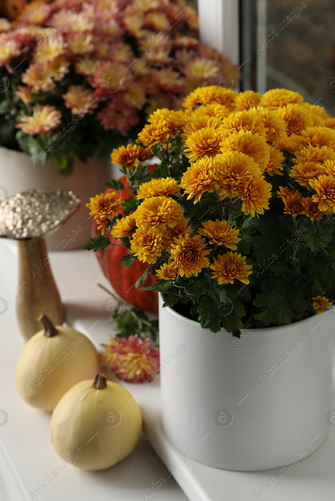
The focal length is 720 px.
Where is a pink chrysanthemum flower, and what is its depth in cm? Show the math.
Location: (131, 358)
Endpoints: (102, 345), (159, 367)
Size in the image = √((159 − 102)² + (367 − 345)²) = 61 px
True size ≈ 6.0 cm
Depth = focal length × true size / size in the image = 720 × 6.0 / 61 = 70.8 cm
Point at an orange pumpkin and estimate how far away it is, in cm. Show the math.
Location: (123, 273)
Endpoints: (105, 192), (142, 309)
Size in the image = √((142 − 105)² + (309 − 192)²) = 123 px
True size ≈ 13.3 cm
Depth = focal length × true size / size in the image = 720 × 13.3 / 123 = 77.9 cm
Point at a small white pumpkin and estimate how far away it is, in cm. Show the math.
Location: (95, 424)
Endpoints: (65, 460), (125, 389)
Size in the image = √((125 − 65)² + (460 − 389)²) = 93 px
True size ≈ 7.9 cm
Depth = focal length × true size / size in the image = 720 × 7.9 / 93 = 61.2 cm
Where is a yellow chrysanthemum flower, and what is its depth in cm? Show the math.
Location: (210, 96)
Endpoints: (185, 97), (235, 95)
Size in the image = √((235 − 185)² + (97 − 95)²) = 50 px
True size ≈ 4.1 cm
Depth = focal length × true size / size in the image = 720 × 4.1 / 50 = 59.0 cm
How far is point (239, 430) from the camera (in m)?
0.562
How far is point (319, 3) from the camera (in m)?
0.797
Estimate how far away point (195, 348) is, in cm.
55.4
